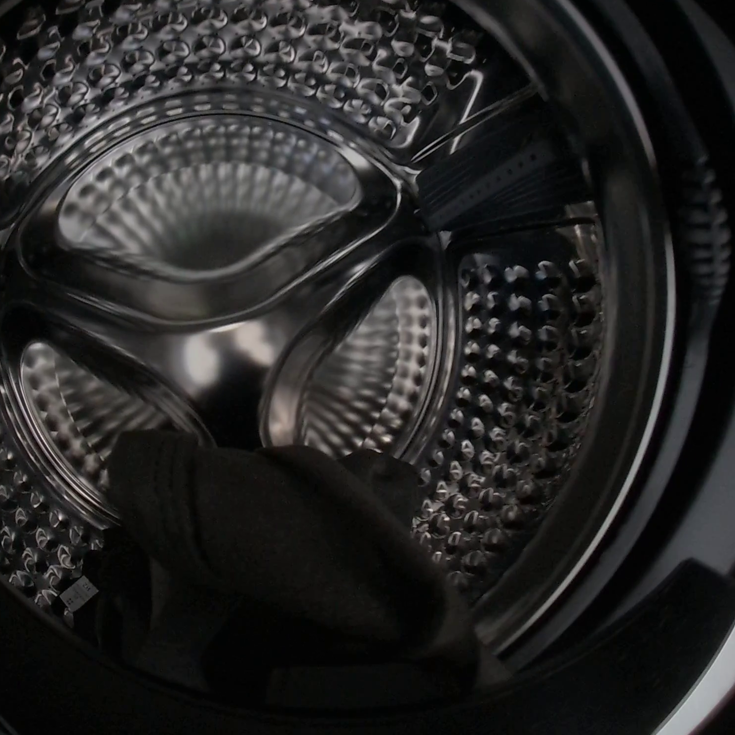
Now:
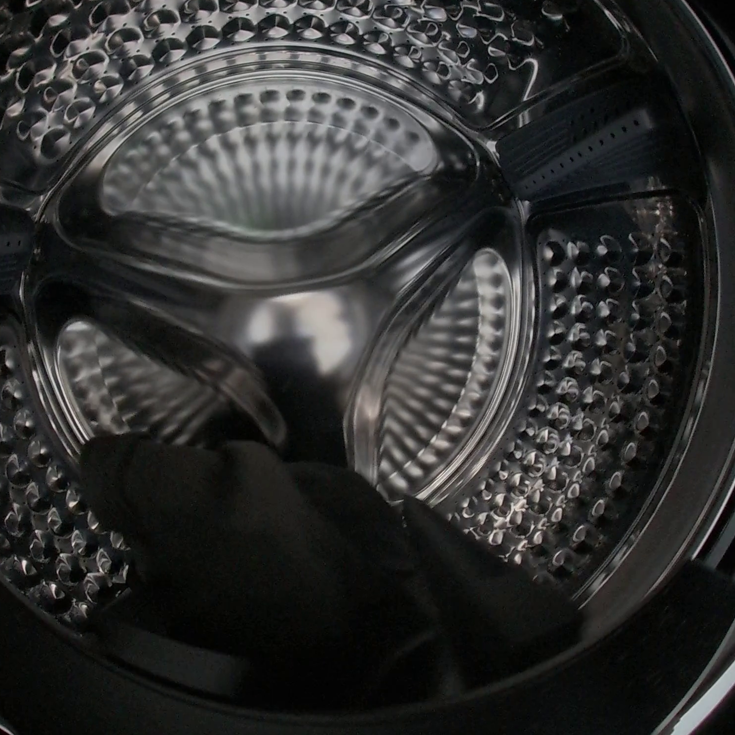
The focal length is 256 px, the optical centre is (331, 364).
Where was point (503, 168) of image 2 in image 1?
[421, 200]
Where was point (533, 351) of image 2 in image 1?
[453, 368]
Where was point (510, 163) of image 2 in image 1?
[426, 195]
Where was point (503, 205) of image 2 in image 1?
[421, 234]
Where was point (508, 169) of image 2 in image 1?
[424, 201]
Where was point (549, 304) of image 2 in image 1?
[466, 326]
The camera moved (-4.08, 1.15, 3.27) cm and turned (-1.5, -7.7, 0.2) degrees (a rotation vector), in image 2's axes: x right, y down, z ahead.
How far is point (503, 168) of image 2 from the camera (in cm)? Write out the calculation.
In image 1: (421, 200)
Lens distortion: too large to triangulate
Depth ≈ 17.6 cm
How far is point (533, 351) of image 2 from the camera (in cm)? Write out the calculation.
In image 1: (453, 368)
Lens distortion: too large to triangulate
Depth ≈ 24.6 cm
